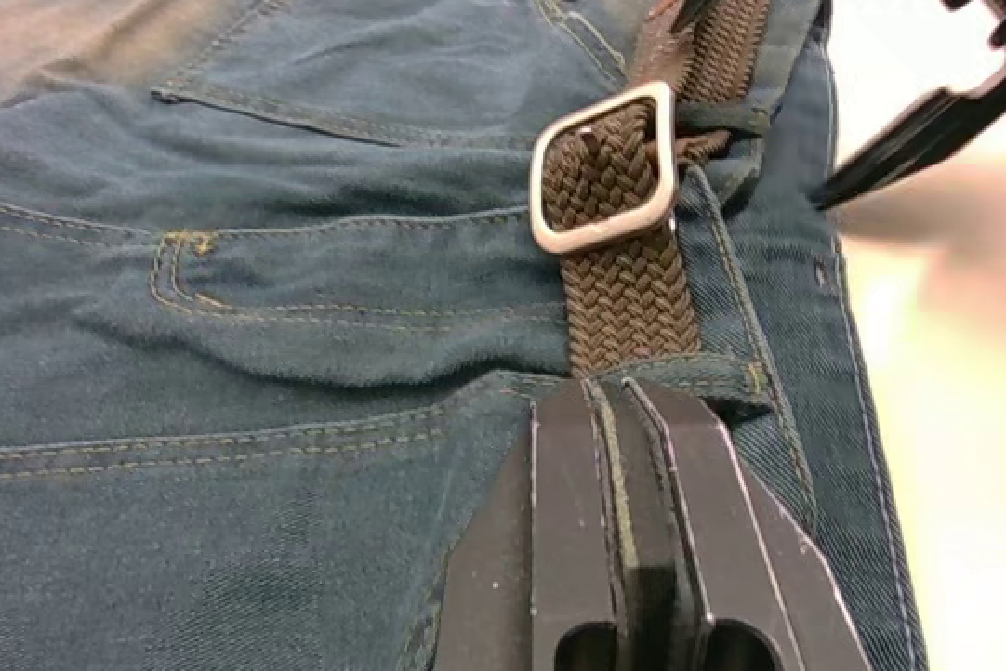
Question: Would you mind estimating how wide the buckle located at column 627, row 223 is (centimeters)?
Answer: 4.4

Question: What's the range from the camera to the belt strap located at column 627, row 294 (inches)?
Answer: 7.8

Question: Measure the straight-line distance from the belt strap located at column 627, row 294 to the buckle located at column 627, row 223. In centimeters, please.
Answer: 2.0

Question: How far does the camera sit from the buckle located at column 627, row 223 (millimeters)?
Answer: 201

